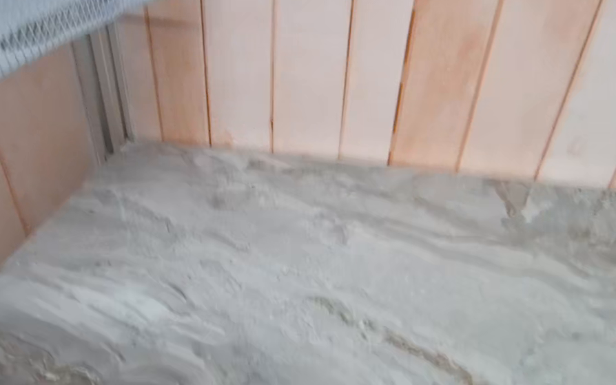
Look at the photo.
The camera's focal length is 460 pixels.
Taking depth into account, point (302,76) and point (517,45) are 0.174 metres apart.
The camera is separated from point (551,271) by 0.321 metres.
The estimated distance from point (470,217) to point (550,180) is 0.128 metres.
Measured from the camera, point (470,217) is 0.371 metres away.
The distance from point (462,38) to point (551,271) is 0.192 metres.
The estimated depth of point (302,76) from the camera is 0.441 metres.
